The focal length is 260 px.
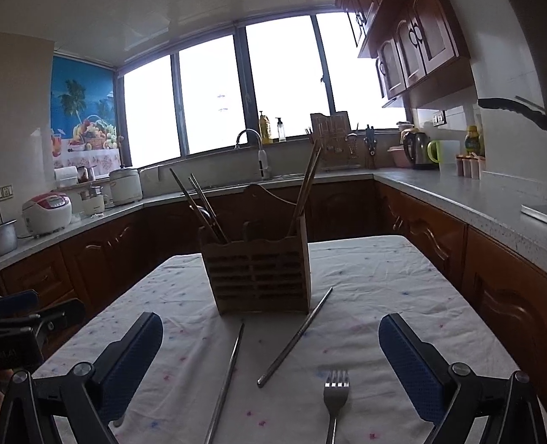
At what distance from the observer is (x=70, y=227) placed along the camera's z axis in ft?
3.382

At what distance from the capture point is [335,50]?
176.1cm

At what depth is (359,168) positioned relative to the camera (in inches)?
63.62

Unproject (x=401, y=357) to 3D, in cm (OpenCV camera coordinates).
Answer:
(4.9, 5.1, 8.0)

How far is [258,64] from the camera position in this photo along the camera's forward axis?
188.8 cm

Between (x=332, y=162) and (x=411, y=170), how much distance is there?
545 millimetres

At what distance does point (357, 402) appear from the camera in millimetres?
187

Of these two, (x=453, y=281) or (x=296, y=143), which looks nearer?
(x=453, y=281)

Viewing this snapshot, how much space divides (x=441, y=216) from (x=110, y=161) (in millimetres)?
2452

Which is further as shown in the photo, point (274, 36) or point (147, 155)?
point (147, 155)

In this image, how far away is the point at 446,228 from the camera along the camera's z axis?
0.505m

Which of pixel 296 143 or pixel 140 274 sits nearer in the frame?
pixel 140 274

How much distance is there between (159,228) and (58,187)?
829 millimetres

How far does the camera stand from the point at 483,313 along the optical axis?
0.340 m

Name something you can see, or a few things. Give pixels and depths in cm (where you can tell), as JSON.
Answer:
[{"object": "grey counter", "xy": [475, 198]}, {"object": "wooden utensil holder", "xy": [259, 274], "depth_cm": 34.3}, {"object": "fork", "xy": [333, 409], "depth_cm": 18.0}]

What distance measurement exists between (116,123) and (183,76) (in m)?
0.789

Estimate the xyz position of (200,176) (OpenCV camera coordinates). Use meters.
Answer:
(-0.583, -0.368, 2.008)

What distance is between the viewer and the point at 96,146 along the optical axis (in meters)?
1.807
